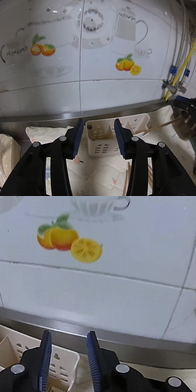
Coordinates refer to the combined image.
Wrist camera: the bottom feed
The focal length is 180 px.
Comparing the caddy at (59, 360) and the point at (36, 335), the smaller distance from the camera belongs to the caddy at (59, 360).
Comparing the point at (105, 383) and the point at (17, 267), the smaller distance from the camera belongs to the point at (105, 383).
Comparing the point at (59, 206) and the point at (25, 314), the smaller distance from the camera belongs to the point at (59, 206).
